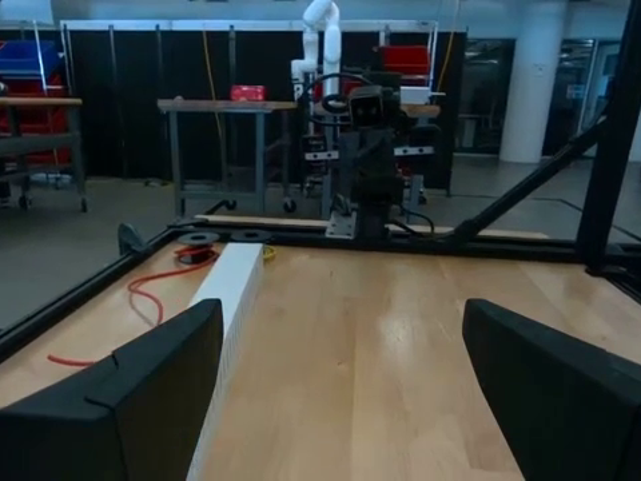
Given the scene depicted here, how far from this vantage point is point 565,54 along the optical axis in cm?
490.5

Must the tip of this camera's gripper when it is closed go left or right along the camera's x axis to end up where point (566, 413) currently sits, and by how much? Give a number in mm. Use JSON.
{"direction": "right", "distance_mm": 34}

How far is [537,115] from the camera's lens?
16.258ft

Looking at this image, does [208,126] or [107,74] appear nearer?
[208,126]

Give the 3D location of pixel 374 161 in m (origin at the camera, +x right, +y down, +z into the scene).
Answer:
(0.071, -0.106, 0.580)

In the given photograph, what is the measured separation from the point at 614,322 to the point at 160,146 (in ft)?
15.040

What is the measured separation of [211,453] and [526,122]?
17.972 feet

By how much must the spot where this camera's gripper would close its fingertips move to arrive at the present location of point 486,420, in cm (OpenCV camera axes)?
(13.2, 13.1, 25.5)

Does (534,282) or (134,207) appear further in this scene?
(134,207)

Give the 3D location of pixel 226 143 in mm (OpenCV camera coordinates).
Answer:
(-797, -815, 3633)

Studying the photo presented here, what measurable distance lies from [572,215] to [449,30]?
215.4 centimetres

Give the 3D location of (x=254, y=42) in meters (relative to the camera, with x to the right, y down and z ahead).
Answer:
(-0.605, -1.804, 3.923)

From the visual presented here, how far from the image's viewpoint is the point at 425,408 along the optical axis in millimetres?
377

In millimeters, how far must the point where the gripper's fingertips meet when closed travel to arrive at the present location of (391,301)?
480

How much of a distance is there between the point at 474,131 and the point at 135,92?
378.4 centimetres

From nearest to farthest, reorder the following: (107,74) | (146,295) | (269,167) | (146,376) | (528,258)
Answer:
(146,376) → (146,295) → (528,258) → (269,167) → (107,74)

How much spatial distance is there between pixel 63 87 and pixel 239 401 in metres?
4.976

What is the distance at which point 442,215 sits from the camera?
10.722 feet

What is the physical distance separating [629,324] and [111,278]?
2.229 ft

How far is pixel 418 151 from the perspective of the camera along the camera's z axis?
0.588 m

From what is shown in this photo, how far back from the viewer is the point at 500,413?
0.092 m

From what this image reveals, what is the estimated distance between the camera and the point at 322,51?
2.508 meters

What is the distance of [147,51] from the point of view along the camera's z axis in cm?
425.1

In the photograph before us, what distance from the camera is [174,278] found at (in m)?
0.628

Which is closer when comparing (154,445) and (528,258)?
(154,445)

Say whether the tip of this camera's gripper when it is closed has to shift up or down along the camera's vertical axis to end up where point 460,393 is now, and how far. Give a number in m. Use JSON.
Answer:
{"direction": "down", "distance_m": 0.120}

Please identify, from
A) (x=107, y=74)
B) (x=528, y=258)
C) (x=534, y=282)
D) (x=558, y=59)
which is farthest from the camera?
(x=558, y=59)
